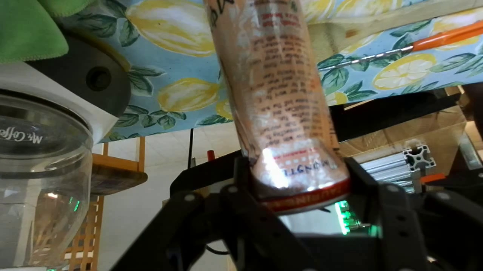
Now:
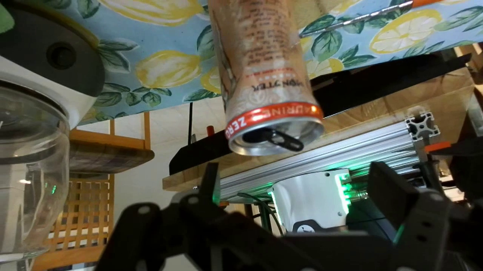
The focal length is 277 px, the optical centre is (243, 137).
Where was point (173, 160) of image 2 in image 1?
[174, 183]
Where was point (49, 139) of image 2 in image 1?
[72, 155]
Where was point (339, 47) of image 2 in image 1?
[345, 82]
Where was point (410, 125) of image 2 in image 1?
[408, 157]
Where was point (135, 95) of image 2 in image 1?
[151, 117]
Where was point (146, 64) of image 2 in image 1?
[169, 90]
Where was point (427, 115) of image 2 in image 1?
[423, 147]
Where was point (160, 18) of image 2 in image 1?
[191, 50]
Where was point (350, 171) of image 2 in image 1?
hidden
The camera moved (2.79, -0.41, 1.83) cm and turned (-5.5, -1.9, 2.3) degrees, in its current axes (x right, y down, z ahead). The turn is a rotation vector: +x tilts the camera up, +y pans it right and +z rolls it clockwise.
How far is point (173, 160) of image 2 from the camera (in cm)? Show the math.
Match in image 1: (174, 183)
Lens distortion: small
Without the rotation = (174, 183) rotated by (5.5, 1.9, -2.3) degrees = (186, 158)
Disparity in x = 186 − 173 = 13 px
Pixels from centre = 186 − 243 = -57 px
Depth = (focal length × move right − pixels from centre × move ahead) / disparity = (277 × 2.79 − (-57) × 1.83) / 13 = (772.83 − (-104.31)) / 13 = 877.14 / 13 = 67.5 cm
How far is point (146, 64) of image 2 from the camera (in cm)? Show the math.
Match in image 1: (169, 90)
Lens distortion: small
Without the rotation = (169, 90) rotated by (5.5, 1.9, -2.3) degrees = (175, 66)
Disparity in x = 175 − 146 = 29 px
Pixels from centre = 175 − 243 = -68 px
Depth = (focal length × move right − pixels from centre × move ahead) / disparity = (277 × 2.79 − (-68) × 1.83) / 29 = (772.83 − (-124.44)) / 29 = 897.27 / 29 = 30.9 cm
